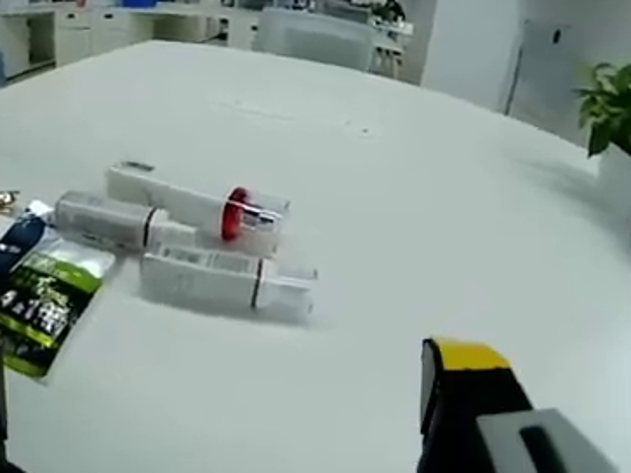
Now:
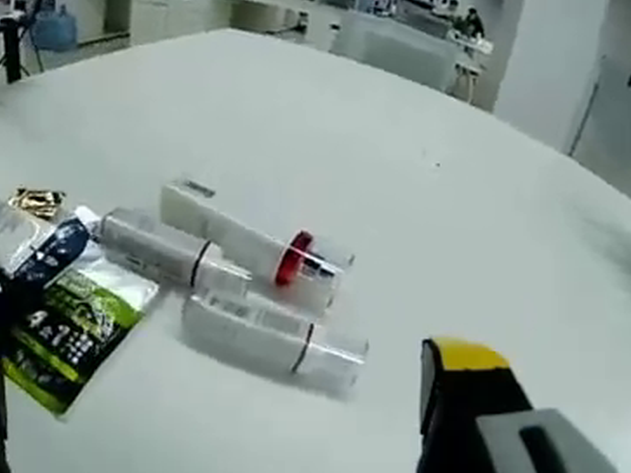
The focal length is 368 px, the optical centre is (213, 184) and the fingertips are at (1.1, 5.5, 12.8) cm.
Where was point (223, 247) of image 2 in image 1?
[168, 210]
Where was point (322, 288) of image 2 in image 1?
[265, 236]
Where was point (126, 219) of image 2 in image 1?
[76, 201]
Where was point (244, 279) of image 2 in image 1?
[192, 233]
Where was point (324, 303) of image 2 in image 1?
[269, 249]
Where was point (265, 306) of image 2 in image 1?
[214, 252]
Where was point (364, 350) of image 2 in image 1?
[313, 275]
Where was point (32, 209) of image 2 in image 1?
out of view
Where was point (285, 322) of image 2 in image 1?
[235, 262]
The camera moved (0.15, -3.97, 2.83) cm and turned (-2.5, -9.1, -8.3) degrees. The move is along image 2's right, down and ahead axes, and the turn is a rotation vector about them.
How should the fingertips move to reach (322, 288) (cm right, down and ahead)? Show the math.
Same point in image 1: (265, 236)
Lens distortion: too large to triangulate
Depth ≈ 25.3 cm
Right of the camera ≈ 7.9 cm
Down from the camera ≈ 7.7 cm
Offset = (right, down, depth) − fingertips = (7.9, 7.7, 25.3) − (1.1, 5.5, 12.8) = (6.8, 2.2, 12.5) cm
Would the fingertips close on that exact spot? no
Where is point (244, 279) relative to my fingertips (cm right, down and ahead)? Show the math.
Same point in image 1: (192, 233)
Lens distortion: small
Corrected for the turn = (192, 233) rotated by (2.5, 9.1, 8.3) degrees = (245, 218)
Disparity in y = 218 − 279 = -61 px
Pixels from centre = 218 − 184 = 34 px
Depth = (focal length × move down − pixels from centre × move ahead) / disparity = (368 × (-3.97) − 34 × 2.83) / (-61) = (-1460.96 − 96.22) / (-61) = -1557.18 / (-61) = 25.5 cm
Right of the camera ≈ 2.2 cm
Down from the camera ≈ 6.8 cm
Offset = (right, down, depth) − fingertips = (2.2, 6.8, 25.5) − (1.1, 5.5, 12.8) = (1.1, 1.3, 12.7) cm
Would the fingertips close on that exact spot? no
